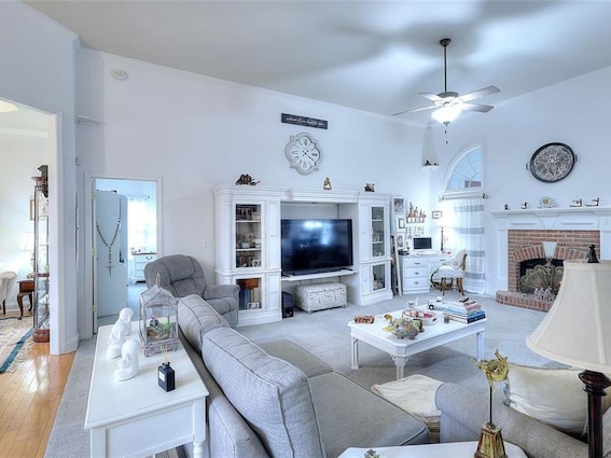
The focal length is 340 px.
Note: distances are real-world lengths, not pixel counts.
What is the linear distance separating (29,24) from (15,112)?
2.04 meters

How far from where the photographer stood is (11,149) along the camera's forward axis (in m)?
5.60

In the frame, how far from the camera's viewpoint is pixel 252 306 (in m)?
4.76

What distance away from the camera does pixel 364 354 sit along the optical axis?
139 inches

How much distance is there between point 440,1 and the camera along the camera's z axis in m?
3.09

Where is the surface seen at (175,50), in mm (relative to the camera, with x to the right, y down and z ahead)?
(-1527, -2103, 4054)

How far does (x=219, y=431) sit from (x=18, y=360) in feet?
11.7

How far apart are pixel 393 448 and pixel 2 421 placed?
280cm

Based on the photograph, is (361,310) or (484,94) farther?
(361,310)

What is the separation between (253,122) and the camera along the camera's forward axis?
5.14 metres

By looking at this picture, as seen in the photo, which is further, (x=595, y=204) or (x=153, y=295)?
(x=595, y=204)

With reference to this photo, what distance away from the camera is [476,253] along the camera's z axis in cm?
602

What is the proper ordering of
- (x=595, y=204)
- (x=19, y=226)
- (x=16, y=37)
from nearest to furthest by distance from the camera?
(x=16, y=37)
(x=595, y=204)
(x=19, y=226)

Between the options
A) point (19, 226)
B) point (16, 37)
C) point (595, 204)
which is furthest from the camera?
point (19, 226)

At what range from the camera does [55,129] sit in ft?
12.0

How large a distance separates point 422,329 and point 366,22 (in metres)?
3.06

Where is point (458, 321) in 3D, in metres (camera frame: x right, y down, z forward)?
(1.47, 0.89, 3.19)

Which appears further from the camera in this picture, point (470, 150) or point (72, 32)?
point (470, 150)

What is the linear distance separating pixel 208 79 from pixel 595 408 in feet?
16.8

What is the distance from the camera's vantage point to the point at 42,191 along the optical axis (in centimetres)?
396

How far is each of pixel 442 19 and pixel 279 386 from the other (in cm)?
378

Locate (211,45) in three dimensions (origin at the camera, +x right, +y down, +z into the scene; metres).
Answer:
(-1.07, -2.10, 3.94)

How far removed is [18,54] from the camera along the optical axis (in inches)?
130
